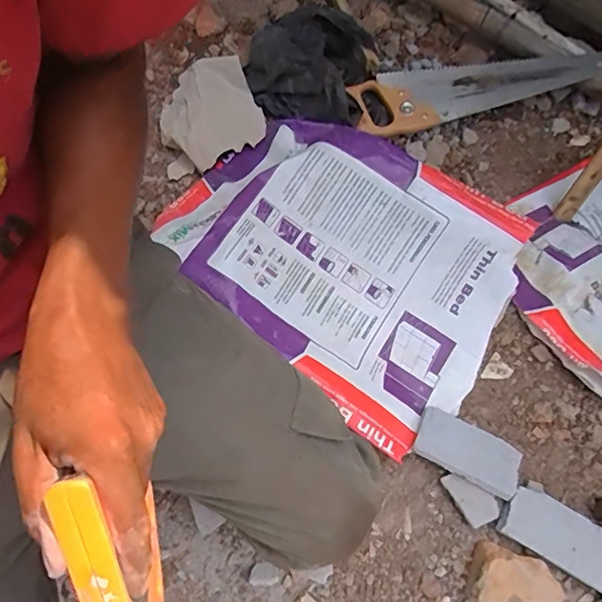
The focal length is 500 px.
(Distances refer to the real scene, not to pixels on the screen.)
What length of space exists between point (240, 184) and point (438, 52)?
48.7 centimetres

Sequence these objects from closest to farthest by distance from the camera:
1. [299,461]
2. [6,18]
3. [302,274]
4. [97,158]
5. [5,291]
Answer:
[6,18] → [97,158] → [5,291] → [299,461] → [302,274]

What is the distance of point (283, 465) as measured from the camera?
46.1cm

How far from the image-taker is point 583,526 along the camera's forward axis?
26.46 inches

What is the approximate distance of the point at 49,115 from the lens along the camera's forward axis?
33.1 cm

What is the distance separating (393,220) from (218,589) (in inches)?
22.83

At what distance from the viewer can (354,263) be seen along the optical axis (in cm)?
78.0

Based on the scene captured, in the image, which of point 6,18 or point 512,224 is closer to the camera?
point 6,18

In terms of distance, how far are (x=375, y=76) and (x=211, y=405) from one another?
0.689 metres

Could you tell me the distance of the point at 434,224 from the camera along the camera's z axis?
775 mm

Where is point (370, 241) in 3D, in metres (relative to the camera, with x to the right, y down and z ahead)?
(0.107, -0.092, 0.784)

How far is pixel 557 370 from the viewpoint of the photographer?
776 millimetres

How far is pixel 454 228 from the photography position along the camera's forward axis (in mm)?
772

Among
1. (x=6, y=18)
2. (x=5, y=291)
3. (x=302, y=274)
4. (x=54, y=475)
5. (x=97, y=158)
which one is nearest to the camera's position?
(x=6, y=18)

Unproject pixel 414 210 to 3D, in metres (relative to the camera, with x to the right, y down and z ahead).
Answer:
(0.175, -0.139, 0.777)

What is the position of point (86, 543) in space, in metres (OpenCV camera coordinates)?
(-0.105, 0.118, 0.247)

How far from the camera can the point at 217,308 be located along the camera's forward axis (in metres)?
0.507

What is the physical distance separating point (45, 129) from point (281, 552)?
1.392 ft

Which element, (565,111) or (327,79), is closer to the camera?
(327,79)

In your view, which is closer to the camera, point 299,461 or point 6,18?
point 6,18

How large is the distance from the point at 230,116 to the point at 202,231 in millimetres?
237

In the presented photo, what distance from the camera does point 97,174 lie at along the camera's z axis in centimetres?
34.3

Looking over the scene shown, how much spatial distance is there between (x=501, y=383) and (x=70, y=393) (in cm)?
66.8
